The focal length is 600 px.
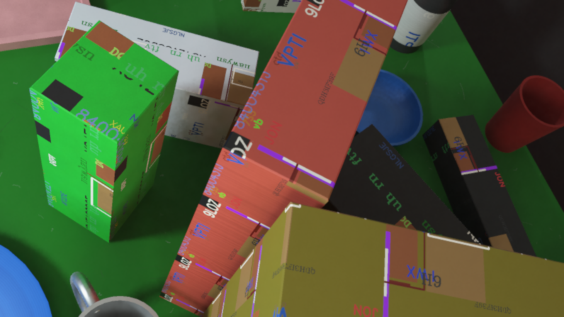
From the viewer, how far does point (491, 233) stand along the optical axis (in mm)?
616

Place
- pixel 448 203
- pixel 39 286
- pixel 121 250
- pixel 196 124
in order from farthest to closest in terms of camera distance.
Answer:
1. pixel 448 203
2. pixel 196 124
3. pixel 121 250
4. pixel 39 286

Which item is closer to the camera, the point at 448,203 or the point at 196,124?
the point at 196,124

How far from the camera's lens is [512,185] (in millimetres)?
702

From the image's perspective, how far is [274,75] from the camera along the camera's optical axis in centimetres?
30.3

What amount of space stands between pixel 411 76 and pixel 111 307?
458mm

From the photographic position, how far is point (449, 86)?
743mm

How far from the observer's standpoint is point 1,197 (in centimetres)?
53.4

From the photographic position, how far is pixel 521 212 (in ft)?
2.260

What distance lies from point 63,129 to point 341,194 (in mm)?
262

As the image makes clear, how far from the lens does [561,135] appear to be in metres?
0.917

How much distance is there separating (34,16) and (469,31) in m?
0.725

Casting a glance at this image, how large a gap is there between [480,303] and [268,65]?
0.509 ft

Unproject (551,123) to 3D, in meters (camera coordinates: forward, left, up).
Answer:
(0.684, -0.308, 0.040)

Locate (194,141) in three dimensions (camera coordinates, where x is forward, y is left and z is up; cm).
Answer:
(61.0, 8.9, 1.7)

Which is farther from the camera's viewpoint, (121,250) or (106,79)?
(121,250)

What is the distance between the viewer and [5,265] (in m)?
0.496

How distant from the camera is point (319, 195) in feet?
0.922

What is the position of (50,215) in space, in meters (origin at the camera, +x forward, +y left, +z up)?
(0.539, 0.208, -0.051)

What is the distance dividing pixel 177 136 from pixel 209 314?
0.694ft

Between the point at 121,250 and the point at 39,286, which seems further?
the point at 121,250

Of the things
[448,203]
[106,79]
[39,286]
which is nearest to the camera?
[106,79]

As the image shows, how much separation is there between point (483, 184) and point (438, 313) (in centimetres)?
39.6
